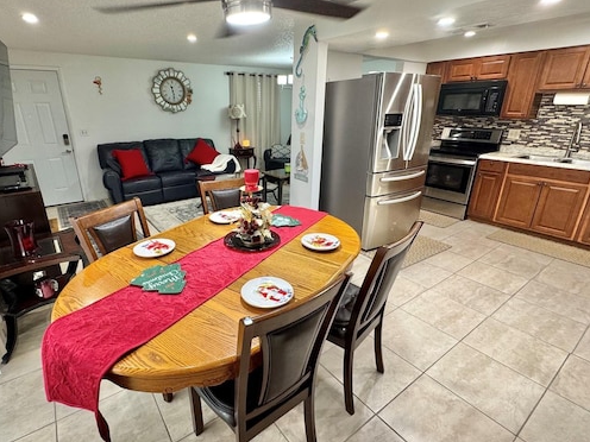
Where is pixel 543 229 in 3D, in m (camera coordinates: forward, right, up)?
(3.76, 2.77, -0.09)

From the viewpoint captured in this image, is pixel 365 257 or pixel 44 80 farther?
pixel 44 80

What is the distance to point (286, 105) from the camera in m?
6.95

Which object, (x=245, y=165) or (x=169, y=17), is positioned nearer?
(x=169, y=17)

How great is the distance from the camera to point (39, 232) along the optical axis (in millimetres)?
2110

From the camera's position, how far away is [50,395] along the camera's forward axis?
0.87 meters

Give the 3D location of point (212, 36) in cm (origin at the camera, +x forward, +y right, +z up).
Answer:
(337, -100, 218)

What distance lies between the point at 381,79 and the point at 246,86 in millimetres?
4022

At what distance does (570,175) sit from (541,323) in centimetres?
195

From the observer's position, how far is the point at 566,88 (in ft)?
11.6

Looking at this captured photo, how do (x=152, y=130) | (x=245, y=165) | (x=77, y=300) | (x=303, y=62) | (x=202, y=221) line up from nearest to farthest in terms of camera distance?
(x=77, y=300) < (x=202, y=221) < (x=303, y=62) < (x=152, y=130) < (x=245, y=165)

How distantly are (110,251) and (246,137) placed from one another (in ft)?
16.7

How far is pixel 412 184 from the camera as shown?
3.37m

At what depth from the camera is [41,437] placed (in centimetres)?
129

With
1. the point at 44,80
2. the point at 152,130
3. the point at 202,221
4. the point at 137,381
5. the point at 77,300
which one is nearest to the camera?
the point at 137,381

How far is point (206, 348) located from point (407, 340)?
162 centimetres

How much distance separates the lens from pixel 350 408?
5.09 feet

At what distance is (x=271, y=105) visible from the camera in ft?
21.4

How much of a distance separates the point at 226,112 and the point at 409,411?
5.71 metres

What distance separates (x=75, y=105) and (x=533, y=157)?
249 inches

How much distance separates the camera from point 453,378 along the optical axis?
183 centimetres

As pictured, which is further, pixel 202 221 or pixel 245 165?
pixel 245 165

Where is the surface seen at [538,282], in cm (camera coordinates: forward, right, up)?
(289, 209, -53)
